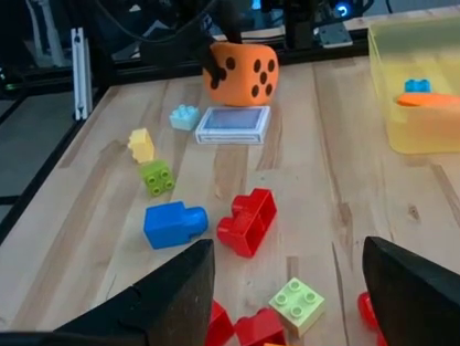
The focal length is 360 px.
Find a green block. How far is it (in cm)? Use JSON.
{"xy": [298, 302], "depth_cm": 27.8}
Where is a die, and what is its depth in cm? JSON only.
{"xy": [244, 88], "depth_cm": 49.3}
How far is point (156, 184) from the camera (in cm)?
41.9
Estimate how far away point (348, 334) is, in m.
0.276
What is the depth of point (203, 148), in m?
0.482
